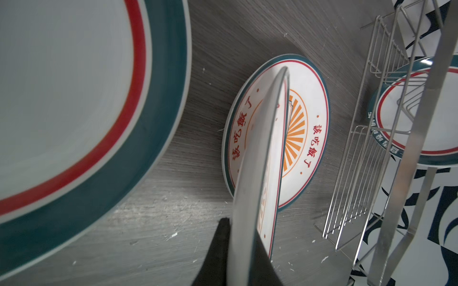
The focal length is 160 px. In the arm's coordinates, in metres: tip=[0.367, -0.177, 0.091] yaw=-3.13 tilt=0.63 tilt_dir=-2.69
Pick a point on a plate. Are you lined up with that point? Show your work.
Plate: at (96, 60)
Where the gripper would land if lowered vertically: (189, 176)
Error right in the image ≈ -0.055 m
Error up in the image ≈ 0.089 m
Image right, in the arm's axes = (cos(yaw), sin(yaw)) = (cos(-3.13), sin(-3.13)) = (-1.000, -0.012)
Image up, in the arm's axes = (-sin(yaw), cos(yaw)) = (0.012, -1.000)
Move = error right · image right + error up · image up = -0.055 · (-1.000, -0.012) + 0.089 · (0.012, -1.000) = (0.056, -0.088) m
Goal = tip + move = (0.367, -0.177) + (0.056, -0.088) = (0.423, -0.265) m
Distance to move = √(0.056² + (-0.088)²) = 0.104 m
Lined up (within 0.02 m)? 0.104 ≥ 0.02, so no
